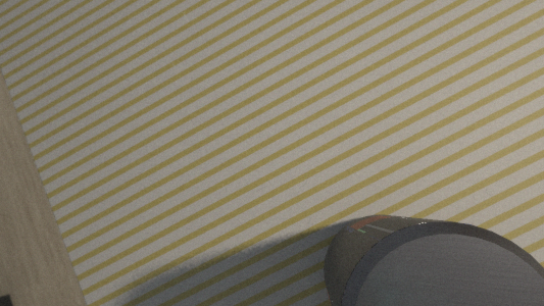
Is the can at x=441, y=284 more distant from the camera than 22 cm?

No.

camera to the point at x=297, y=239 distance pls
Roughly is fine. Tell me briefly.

23 cm from the camera.

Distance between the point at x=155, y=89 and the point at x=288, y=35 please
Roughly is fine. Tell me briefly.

Approximately 11 cm.

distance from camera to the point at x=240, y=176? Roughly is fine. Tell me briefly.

Roughly 24 cm from the viewpoint.

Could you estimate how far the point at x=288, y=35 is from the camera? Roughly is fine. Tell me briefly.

25 cm, roughly.

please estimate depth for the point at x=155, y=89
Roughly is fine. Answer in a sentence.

It's 25 cm away.

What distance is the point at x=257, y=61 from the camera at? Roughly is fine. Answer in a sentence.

I'd estimate 25 cm.

